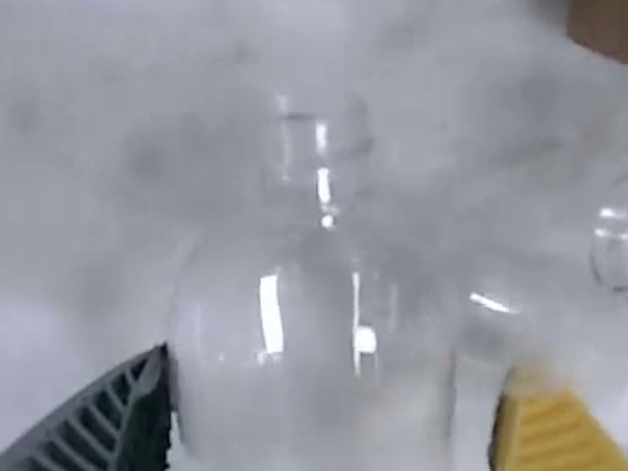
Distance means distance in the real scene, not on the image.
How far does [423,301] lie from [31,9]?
77 mm

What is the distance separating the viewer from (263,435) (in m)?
0.132

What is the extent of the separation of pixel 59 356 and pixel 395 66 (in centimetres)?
7.6

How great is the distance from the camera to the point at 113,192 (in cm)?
12.5

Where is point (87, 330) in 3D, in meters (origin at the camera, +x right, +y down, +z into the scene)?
(-0.040, 0.017, 0.134)

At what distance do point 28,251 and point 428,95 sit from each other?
0.070 m

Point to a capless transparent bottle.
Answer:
(311, 302)

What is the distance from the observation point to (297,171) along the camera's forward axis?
0.415ft

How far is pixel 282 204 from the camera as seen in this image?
0.414 feet

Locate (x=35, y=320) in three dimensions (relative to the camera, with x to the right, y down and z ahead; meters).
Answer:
(-0.048, 0.015, 0.131)

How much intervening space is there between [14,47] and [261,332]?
2.32 inches

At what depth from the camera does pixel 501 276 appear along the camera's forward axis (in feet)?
0.448

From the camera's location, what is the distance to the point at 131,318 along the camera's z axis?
133 millimetres

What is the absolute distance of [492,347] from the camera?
13.7 centimetres

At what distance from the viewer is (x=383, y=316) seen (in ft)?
0.427
